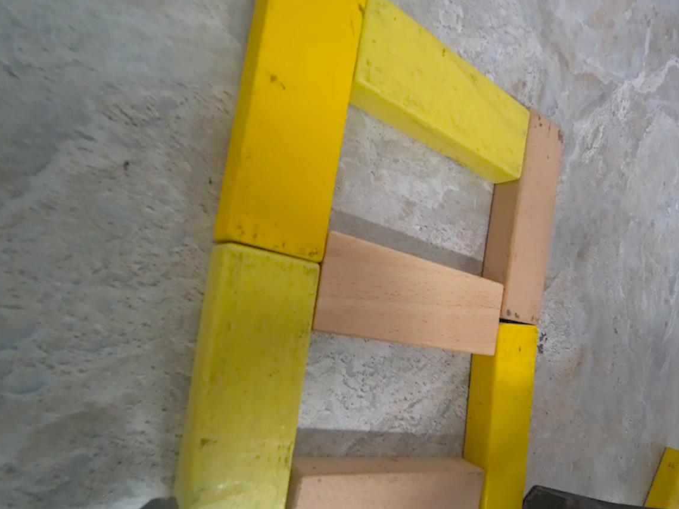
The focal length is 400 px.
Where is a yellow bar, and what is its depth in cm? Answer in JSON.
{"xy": [235, 458], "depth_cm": 10.6}
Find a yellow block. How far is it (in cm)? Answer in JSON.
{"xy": [417, 86], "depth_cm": 13.6}
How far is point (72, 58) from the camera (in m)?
0.089
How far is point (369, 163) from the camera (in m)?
0.142
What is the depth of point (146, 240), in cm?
9.9
